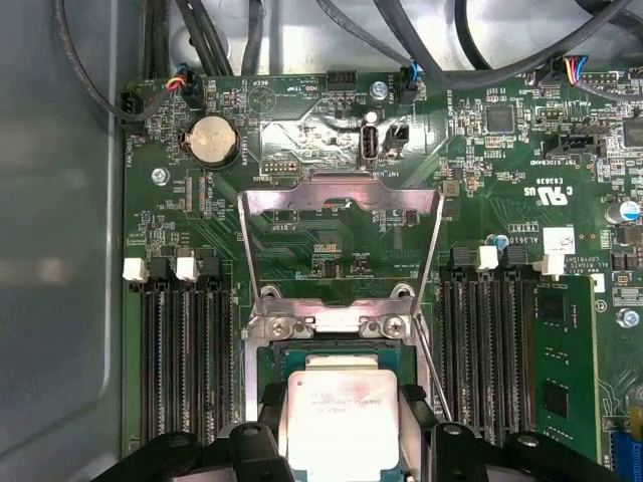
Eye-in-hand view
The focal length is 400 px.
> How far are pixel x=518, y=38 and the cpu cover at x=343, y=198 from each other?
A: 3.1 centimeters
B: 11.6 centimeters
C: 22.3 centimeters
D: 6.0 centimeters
B
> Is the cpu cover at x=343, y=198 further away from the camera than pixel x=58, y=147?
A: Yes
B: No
A
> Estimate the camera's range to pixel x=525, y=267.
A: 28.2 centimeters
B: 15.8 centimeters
B
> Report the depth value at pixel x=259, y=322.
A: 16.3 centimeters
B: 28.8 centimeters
A
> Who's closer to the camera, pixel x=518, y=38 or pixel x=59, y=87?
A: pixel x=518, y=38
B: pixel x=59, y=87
B
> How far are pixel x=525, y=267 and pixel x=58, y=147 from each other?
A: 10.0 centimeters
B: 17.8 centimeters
B
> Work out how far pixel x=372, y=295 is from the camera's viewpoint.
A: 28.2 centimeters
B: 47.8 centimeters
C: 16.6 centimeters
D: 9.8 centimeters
C
